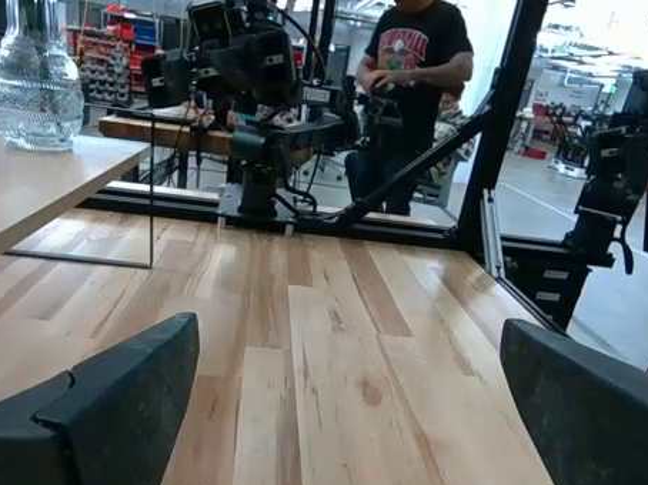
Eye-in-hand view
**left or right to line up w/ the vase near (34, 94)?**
Left!

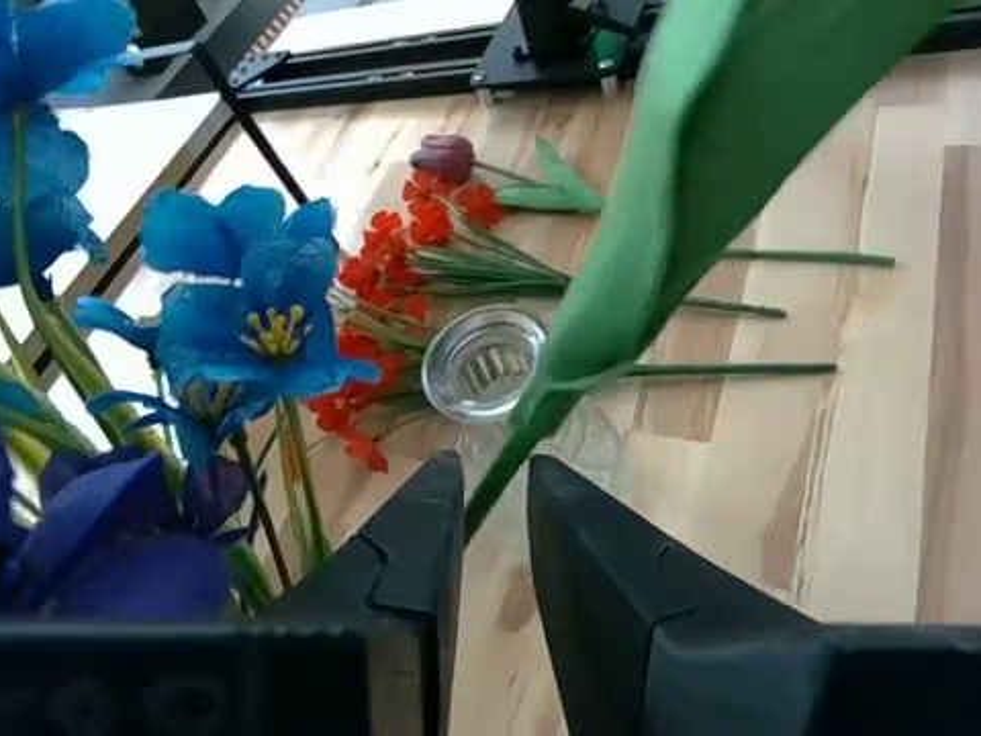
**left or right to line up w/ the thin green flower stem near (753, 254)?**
Right!

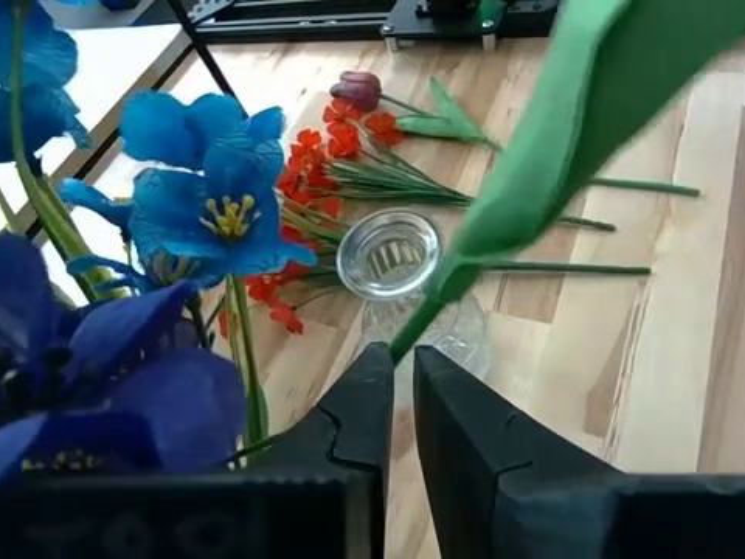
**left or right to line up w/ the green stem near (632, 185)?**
Right!

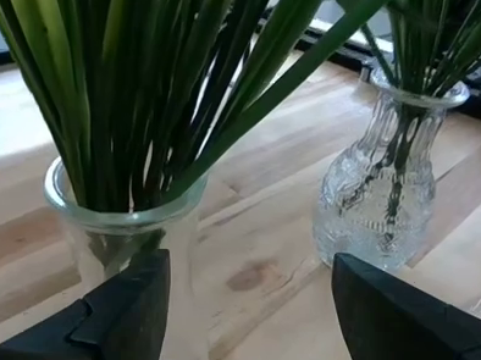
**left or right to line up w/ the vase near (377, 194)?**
Right!

